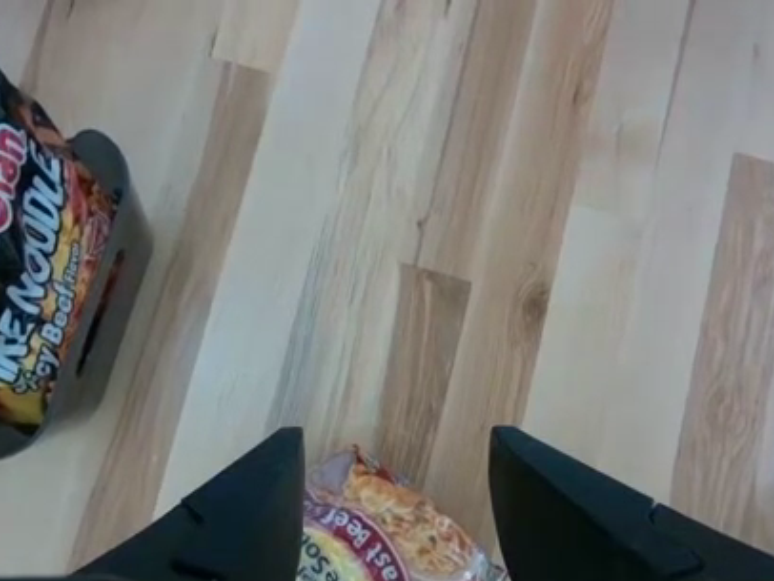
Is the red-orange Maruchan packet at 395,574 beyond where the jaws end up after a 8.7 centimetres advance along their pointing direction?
Yes

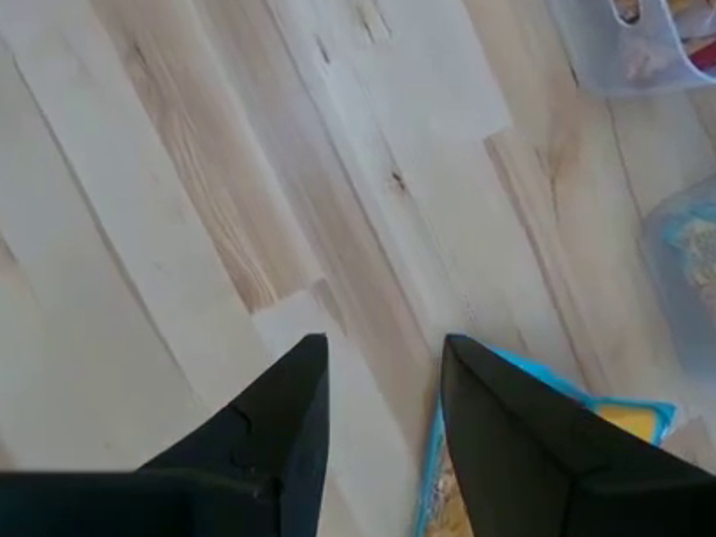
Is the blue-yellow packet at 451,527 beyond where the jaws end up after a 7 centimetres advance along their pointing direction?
Yes

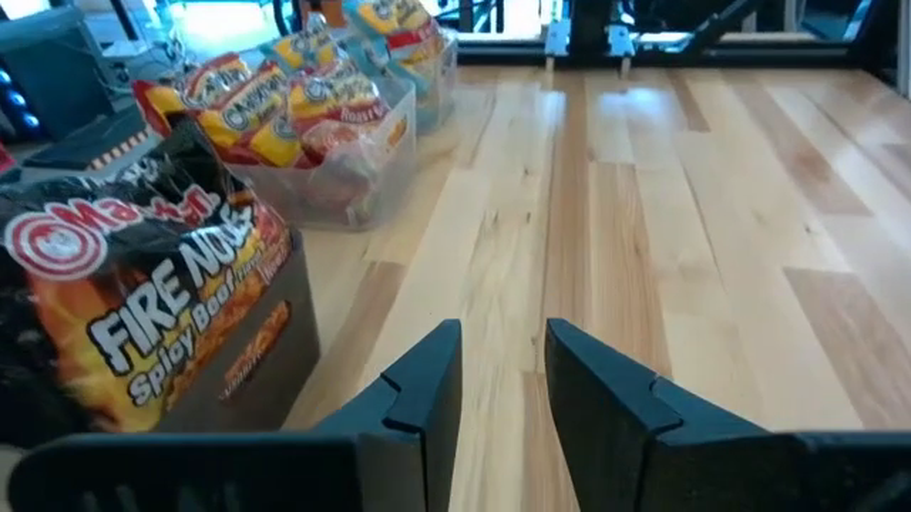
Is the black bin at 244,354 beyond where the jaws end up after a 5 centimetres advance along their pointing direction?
Yes

